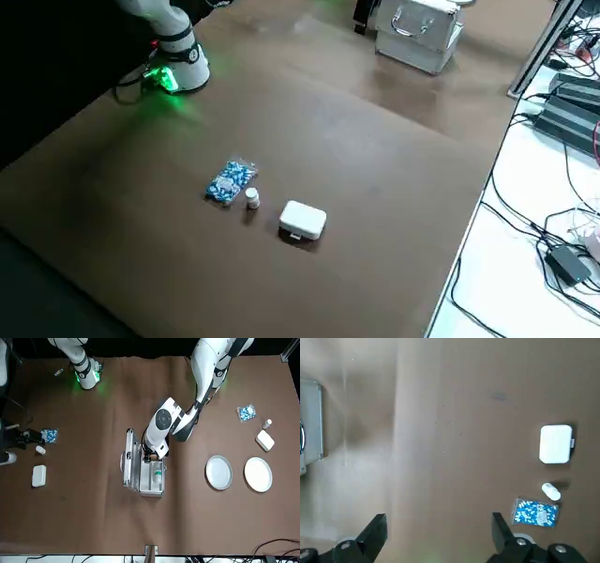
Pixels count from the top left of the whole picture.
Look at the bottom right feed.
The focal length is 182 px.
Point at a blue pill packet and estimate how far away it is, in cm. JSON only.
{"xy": [535, 513], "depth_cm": 58.6}
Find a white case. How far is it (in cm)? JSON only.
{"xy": [556, 444], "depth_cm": 50.7}
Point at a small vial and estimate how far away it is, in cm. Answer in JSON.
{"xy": [551, 490], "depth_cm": 53.5}
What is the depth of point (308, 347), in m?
0.54
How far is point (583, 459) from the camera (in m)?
0.54
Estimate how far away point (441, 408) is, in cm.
54.3
